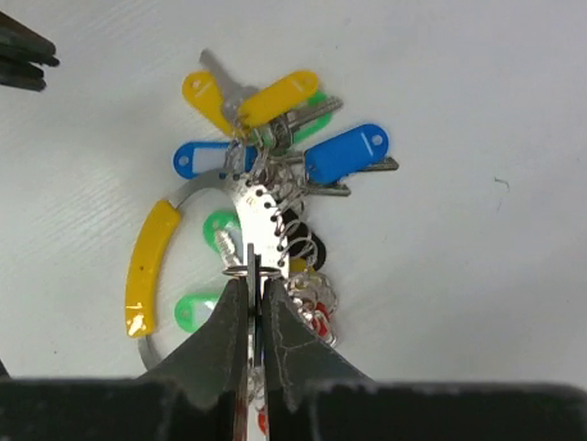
(1) Report the point-to-point distance between point column 326, row 37 and point column 291, row 309. Answer in centimeters. Number only.
Solution: 21.0
(2) i need the depth for point column 326, row 37
Answer in centimeters. Number only.
Solution: 28.5
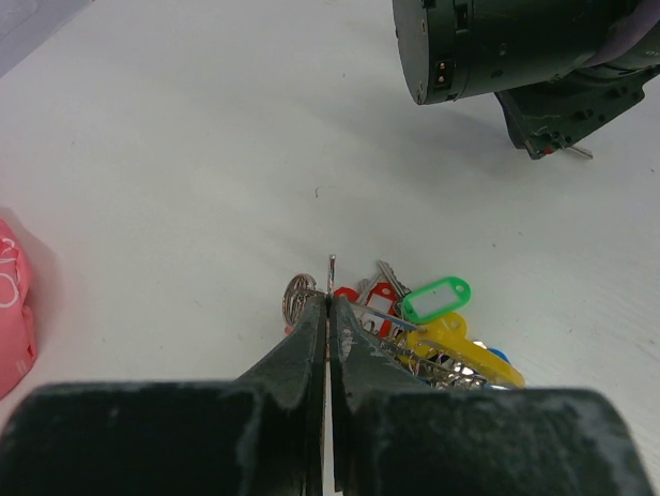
(3) Report the point-to-point distance between point column 481, row 377 and point column 554, row 171. Answer in centimeters. Number only.
Solution: 16.6
(4) i need the depth for point column 592, row 344
Answer in centimeters. Number only.
Solution: 25.2
